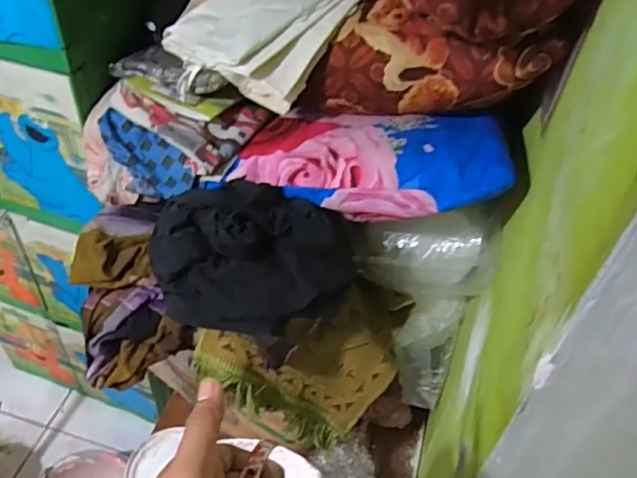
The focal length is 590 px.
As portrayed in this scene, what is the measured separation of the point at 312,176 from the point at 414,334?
0.38m

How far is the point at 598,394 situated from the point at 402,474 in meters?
0.72

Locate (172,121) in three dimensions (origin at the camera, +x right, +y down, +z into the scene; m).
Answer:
(-0.203, -0.162, 0.804)

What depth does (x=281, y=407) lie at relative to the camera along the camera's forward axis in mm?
864

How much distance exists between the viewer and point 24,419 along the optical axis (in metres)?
1.55

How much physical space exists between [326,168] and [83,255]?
0.37 metres

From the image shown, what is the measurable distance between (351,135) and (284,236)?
15.8cm

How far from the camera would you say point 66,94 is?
875 mm

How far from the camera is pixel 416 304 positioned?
993 mm

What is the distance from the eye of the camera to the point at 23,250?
46.85 inches

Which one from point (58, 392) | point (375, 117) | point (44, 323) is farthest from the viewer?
point (58, 392)

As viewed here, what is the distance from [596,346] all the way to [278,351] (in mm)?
451

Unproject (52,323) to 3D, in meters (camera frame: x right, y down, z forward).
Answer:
(-0.656, 0.209, 1.392)

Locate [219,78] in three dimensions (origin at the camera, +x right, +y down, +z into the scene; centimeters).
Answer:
(-12.6, -20.3, 74.3)

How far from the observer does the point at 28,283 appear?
50.68 inches

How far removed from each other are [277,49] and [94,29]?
1.032ft

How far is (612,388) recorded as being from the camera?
0.44 m

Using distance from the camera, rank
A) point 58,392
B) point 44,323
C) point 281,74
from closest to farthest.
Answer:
point 281,74 < point 44,323 < point 58,392

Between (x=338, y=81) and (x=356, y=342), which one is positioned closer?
(x=338, y=81)

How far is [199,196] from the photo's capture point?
76.7 centimetres

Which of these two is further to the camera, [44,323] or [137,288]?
[44,323]

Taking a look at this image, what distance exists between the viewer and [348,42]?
2.472 ft

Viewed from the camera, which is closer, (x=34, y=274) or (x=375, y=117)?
(x=375, y=117)
